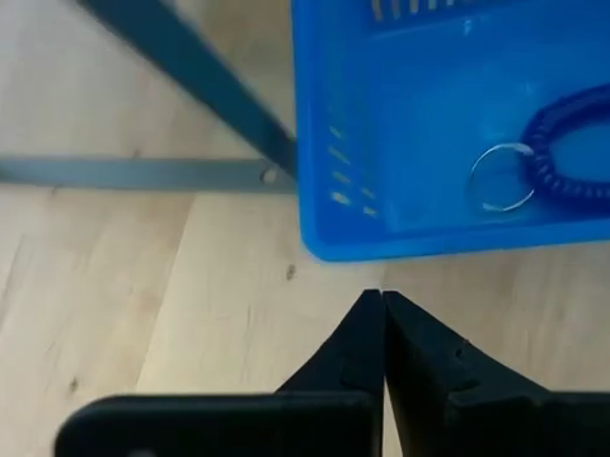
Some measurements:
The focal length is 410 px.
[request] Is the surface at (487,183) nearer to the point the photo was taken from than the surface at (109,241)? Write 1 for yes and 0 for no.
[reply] 1
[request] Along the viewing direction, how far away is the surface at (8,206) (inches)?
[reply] 9.0 inches
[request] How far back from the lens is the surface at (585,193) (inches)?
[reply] 5.0 inches
